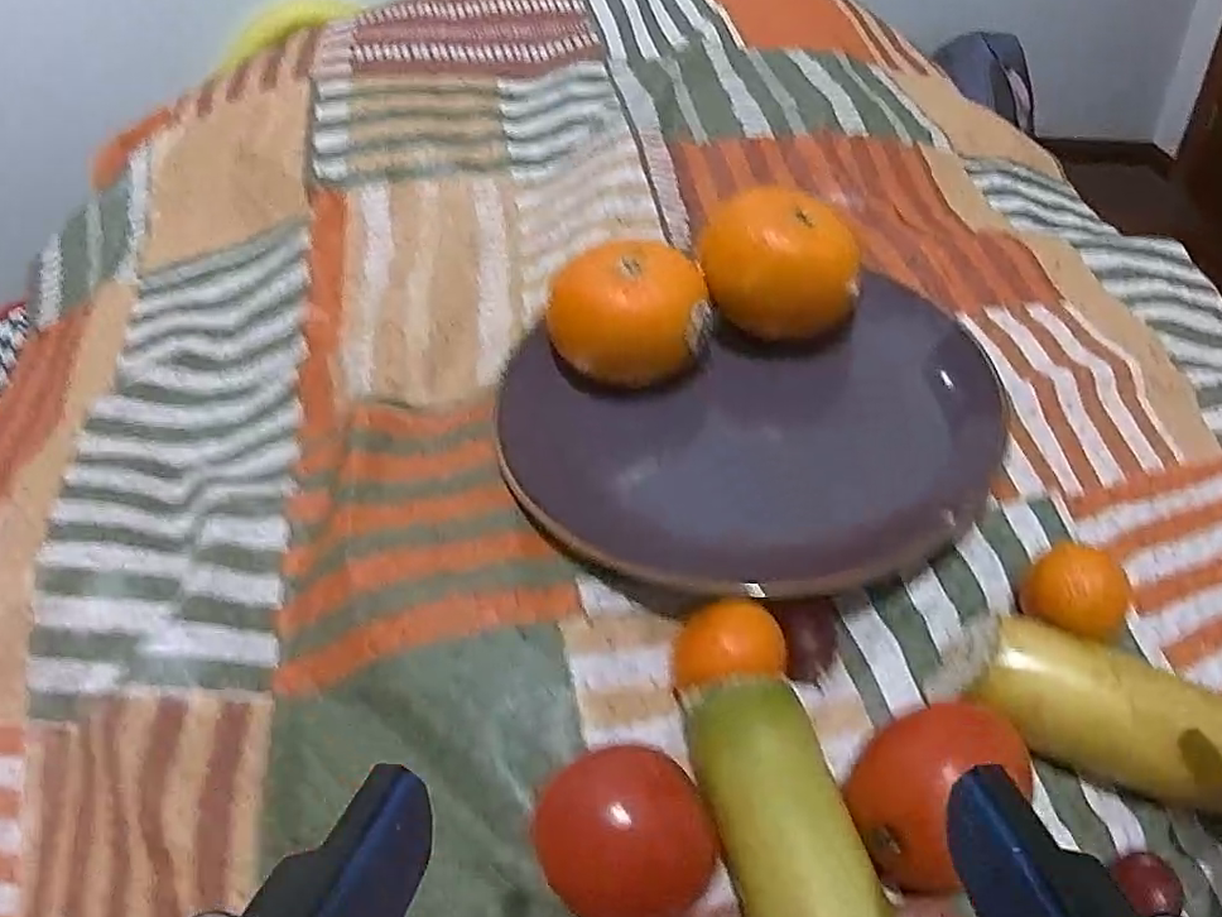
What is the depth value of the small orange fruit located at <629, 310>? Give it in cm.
About 27.3 cm.
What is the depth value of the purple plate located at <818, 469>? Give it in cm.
About 27.7 cm.
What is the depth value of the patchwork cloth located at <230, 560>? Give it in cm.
About 25.2 cm.
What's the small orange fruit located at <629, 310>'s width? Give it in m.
Something like 0.062 m.
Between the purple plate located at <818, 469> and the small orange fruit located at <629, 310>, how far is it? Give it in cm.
Around 9.0 cm.
